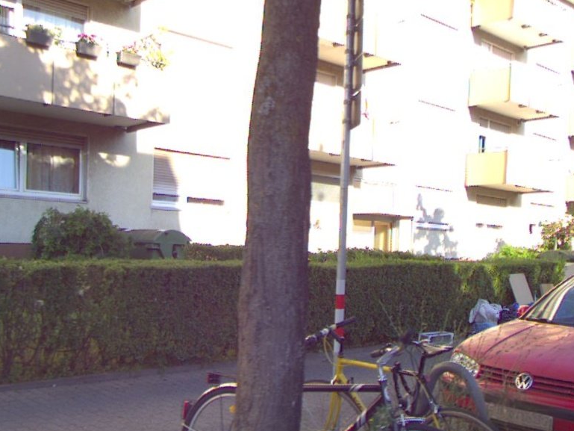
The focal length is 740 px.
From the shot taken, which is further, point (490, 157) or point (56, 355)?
point (490, 157)

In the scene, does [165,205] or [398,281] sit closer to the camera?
[398,281]

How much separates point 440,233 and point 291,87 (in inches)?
911

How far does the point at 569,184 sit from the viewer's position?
1306 inches

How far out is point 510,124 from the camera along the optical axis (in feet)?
96.8

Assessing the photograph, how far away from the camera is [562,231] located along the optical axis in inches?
1056

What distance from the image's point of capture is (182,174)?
1767cm

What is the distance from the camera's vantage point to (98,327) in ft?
23.3

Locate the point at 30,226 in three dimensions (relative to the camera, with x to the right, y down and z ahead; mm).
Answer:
(-5204, 216, 14507)

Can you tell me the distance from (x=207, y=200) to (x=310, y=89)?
15.5 metres

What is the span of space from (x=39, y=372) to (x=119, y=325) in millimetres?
890

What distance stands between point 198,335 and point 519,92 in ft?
68.8

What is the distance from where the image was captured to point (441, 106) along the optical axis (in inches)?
1023

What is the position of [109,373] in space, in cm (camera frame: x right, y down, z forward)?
(-181, 154, 731)

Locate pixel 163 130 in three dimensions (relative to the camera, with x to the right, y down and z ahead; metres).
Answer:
(-2.91, -1.89, 17.07)

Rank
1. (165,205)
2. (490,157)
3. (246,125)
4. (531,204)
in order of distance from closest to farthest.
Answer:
(165,205), (246,125), (490,157), (531,204)

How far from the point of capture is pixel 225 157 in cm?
1864

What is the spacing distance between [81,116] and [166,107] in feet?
8.17

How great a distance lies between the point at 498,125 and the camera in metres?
28.9

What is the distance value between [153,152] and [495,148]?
16445mm

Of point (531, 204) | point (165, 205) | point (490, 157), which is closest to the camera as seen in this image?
point (165, 205)

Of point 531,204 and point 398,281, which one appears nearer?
point 398,281

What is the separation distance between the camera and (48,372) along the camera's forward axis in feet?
23.0
